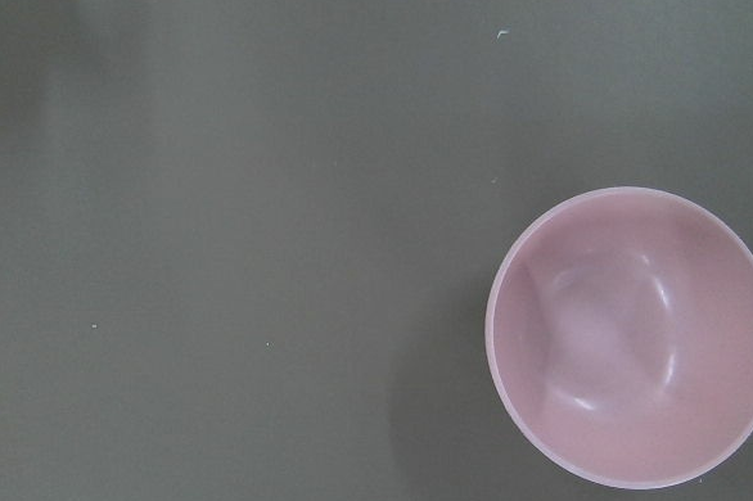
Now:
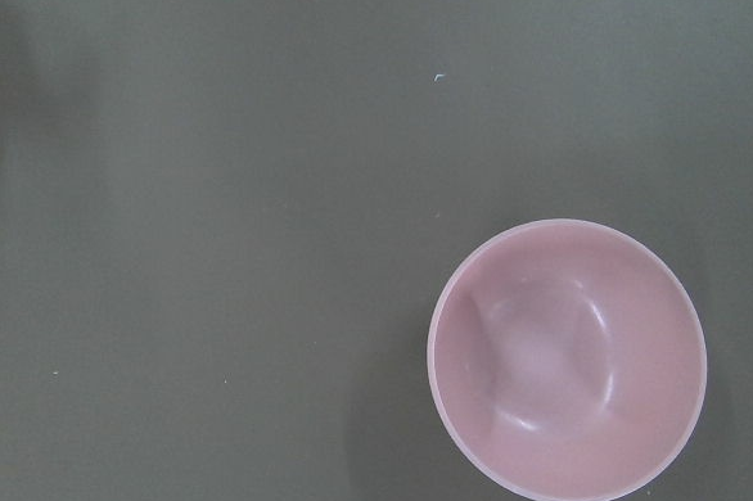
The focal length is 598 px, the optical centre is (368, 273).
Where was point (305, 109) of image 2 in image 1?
[357, 65]
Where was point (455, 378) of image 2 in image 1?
[509, 351]
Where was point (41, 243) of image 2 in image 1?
[82, 197]
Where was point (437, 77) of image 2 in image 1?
[500, 34]
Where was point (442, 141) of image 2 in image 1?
[501, 103]
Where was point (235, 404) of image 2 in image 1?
[278, 369]
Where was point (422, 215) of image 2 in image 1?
[477, 180]
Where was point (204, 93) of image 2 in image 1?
[253, 45]
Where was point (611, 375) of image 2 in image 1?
[672, 355]
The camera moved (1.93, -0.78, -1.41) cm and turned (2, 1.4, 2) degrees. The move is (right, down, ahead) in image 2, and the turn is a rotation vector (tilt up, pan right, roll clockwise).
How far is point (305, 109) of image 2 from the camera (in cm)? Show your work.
Match in image 1: (357, 65)
Lens distortion: small
Without the rotation = (357, 65) rotated by (-2, -1.4, -2) degrees = (336, 89)
Parallax in x = 336 − 305 = 31 px
Pixels from centre = 336 − 368 = -32 px
Depth = (focal length × move right − pixels from centre × move ahead) / parallax = (598 × 1.93 − (-32) × (-1.41)) / 31 = (1154.14 − 45.12) / 31 = 1109.02 / 31 = 35.8 cm
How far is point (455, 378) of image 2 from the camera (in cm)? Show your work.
Match in image 1: (509, 351)
Lens distortion: small
Without the rotation = (509, 351) rotated by (-2, -1.4, -2) degrees = (497, 367)
Parallax in x = 497 − 455 = 42 px
Pixels from centre = 497 − 368 = 129 px
Depth = (focal length × move right − pixels from centre × move ahead) / parallax = (598 × 1.93 − 129 × (-1.41)) / 42 = (1154.14 − (-181.89)) / 42 = 1336.03 / 42 = 31.8 cm
